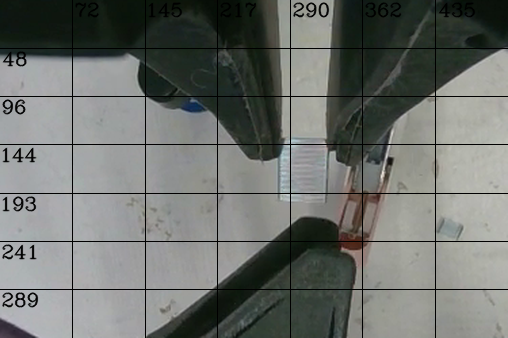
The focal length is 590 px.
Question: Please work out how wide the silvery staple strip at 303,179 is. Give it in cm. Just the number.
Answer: 1.2

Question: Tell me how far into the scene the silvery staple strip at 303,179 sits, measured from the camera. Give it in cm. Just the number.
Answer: 14.8

